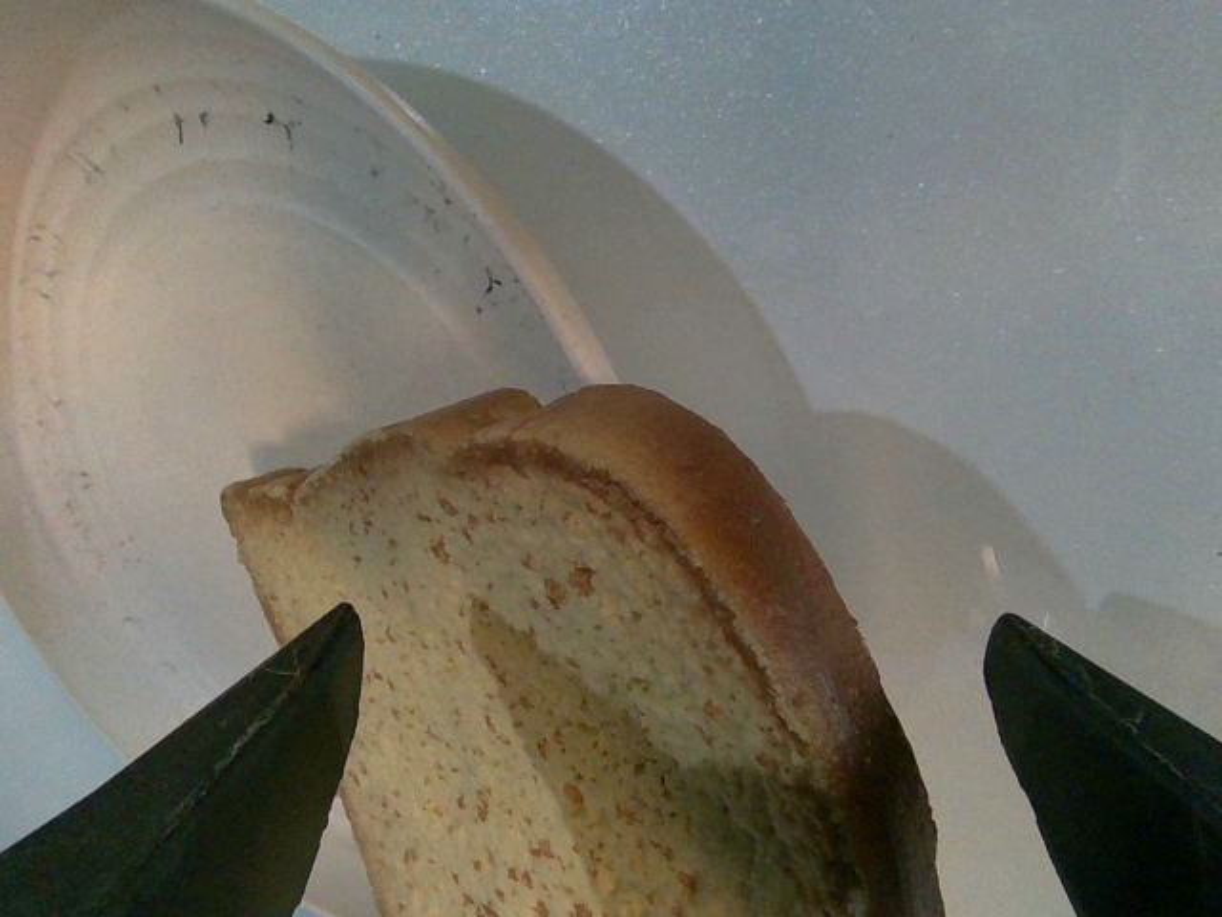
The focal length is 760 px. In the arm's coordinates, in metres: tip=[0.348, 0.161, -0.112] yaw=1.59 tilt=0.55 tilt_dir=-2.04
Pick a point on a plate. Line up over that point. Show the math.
Plate: at (256, 268)
Where the gripper would land: (670, 637)
Error right in the picture ≈ -0.117 m
Error up in the picture ≈ 0.044 m
Picture right, in the arm's axes = (cos(yaw), sin(yaw)) = (cos(1.59), sin(1.59)) = (-0.019, 1.000)
Picture up, in the arm's axes = (-sin(yaw), cos(yaw)) = (-1.000, -0.019)
Move = error right × picture right + error up × picture up = -0.117 × (-0.019, 1.000) + 0.044 × (-1.000, -0.019) = (-0.042, -0.118) m
Target = tip + move = (0.348, 0.161) + (-0.042, -0.118) = (0.306, 0.043) m
Distance to move = √((-0.042)² + (-0.118)²) = 0.125 m
Lined up already (within 0.02 m)? 0.125 ≥ 0.02, so no
